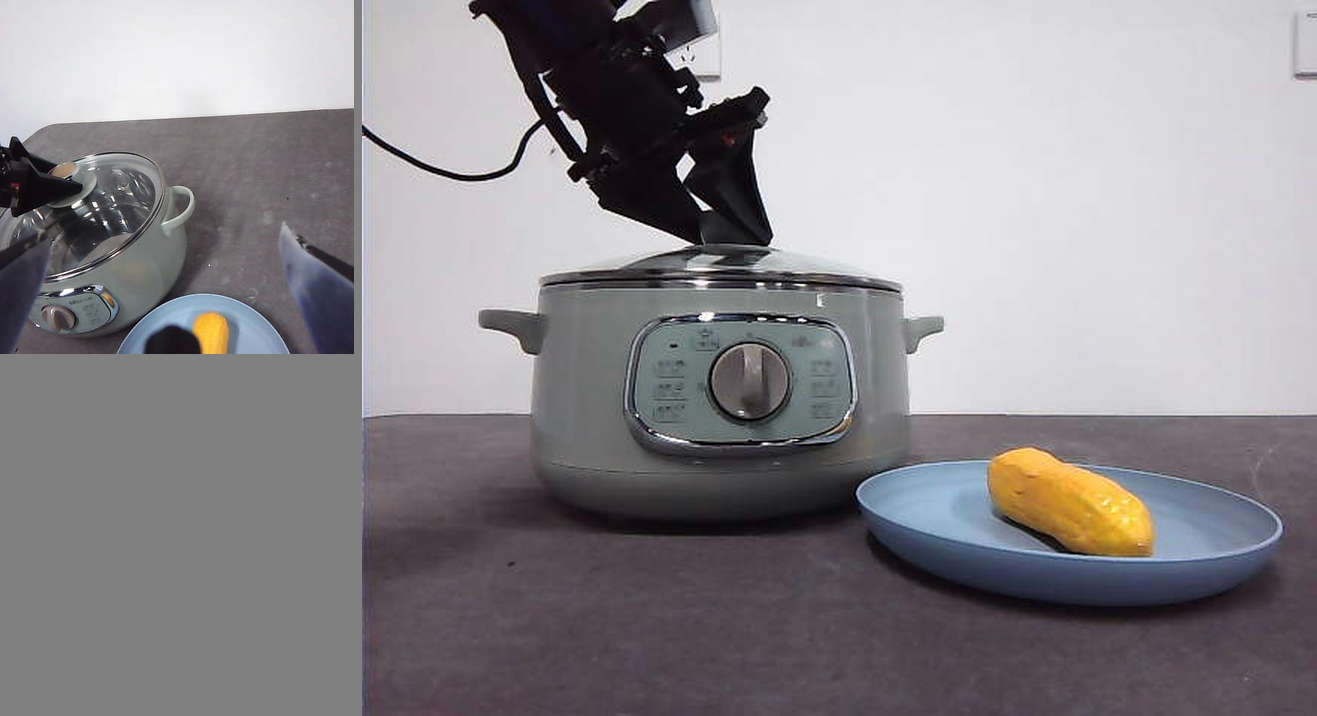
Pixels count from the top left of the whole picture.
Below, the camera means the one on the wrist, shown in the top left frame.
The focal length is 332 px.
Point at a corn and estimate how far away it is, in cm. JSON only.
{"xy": [212, 334], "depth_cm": 36.1}
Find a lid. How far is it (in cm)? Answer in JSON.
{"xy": [114, 210], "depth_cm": 53.7}
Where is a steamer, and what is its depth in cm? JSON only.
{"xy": [140, 269], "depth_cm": 38.7}
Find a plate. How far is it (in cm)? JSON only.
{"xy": [261, 324], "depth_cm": 37.9}
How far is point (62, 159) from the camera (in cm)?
86.6
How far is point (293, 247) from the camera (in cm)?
11.9
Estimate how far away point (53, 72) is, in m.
0.940
